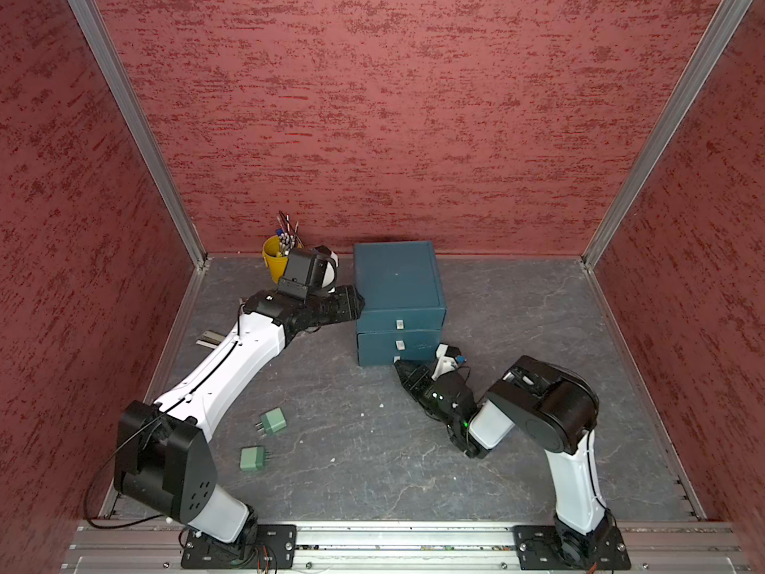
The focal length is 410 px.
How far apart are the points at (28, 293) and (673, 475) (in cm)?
125.8
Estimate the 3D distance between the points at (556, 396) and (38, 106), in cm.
93.0
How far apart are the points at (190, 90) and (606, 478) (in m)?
1.203
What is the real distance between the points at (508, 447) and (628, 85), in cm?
82.3
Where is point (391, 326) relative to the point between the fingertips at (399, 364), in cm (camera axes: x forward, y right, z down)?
-11.1, -2.3, -9.8
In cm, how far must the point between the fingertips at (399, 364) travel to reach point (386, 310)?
19.1
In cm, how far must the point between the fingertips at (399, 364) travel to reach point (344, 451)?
23.0
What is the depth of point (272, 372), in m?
0.989
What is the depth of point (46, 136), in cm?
69.2
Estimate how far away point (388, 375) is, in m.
0.985
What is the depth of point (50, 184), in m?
0.700
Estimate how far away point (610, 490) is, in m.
0.825
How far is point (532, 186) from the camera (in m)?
1.081
